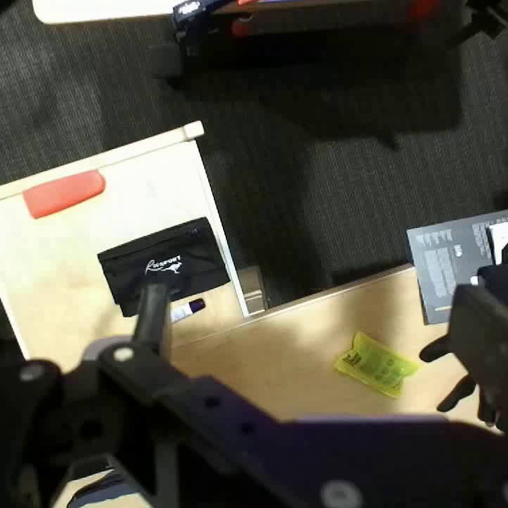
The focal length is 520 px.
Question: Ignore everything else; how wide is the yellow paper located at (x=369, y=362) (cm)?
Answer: 5.7

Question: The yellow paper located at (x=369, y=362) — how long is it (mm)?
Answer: 85

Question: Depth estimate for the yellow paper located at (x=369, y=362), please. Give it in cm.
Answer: 69.9

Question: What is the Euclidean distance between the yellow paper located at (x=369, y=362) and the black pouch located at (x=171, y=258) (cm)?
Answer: 31.0

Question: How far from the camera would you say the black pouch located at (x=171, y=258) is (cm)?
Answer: 75.3

